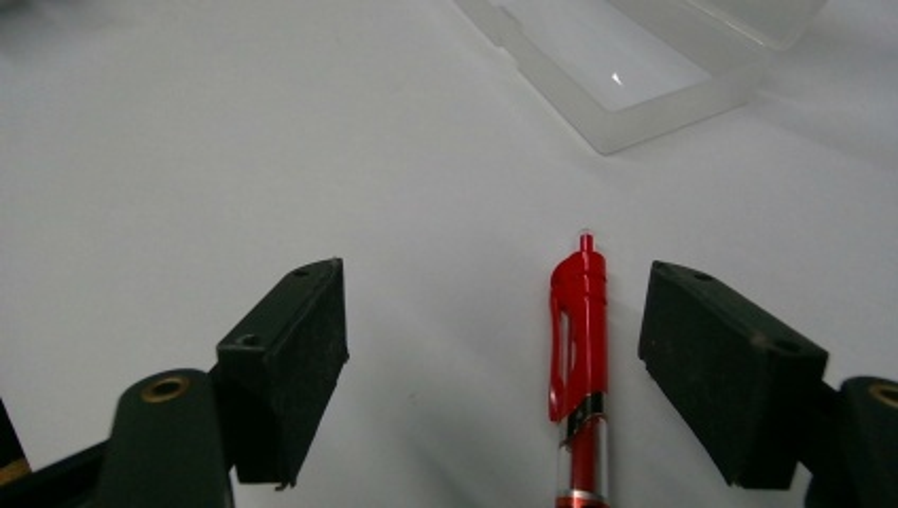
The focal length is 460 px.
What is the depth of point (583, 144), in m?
0.182
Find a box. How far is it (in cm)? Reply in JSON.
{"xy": [640, 66], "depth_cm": 20.6}
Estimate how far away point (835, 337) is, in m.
0.124
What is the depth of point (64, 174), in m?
0.211
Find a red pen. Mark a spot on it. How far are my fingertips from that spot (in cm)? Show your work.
Where the fingertips would meet: at (484, 280), depth ~ 11.2 cm
Red pen: at (579, 382), depth ~ 11.9 cm
Forward = object depth - fingertip depth = 11.9 - 11.2 = 0.7 cm
Right of the fingertips ~ 2.5 cm
Down from the fingertips ~ 2.7 cm
Total distance = sqrt(forward**2 + right**2 + down**2) = sqrt(0.7**2 + 2.5**2 + 2.7**2) = 3.7 cm
